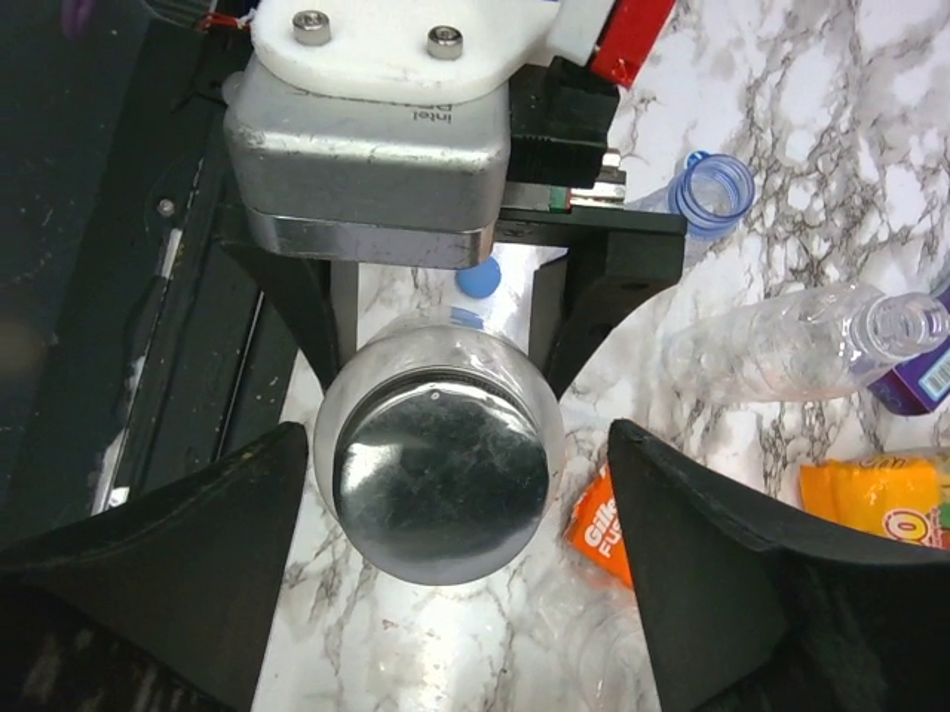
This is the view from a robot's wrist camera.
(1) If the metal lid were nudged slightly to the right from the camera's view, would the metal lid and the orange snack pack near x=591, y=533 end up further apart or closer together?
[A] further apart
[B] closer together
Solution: [B] closer together
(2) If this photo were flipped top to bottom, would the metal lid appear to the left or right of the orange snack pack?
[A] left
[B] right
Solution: [A] left
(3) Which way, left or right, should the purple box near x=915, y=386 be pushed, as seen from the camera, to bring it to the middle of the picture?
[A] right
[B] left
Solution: [B] left
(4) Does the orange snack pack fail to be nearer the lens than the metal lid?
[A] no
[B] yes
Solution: [B] yes
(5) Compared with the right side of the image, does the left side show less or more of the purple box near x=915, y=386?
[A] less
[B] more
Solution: [A] less
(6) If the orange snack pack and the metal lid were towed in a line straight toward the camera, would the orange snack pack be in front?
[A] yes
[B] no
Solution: [B] no
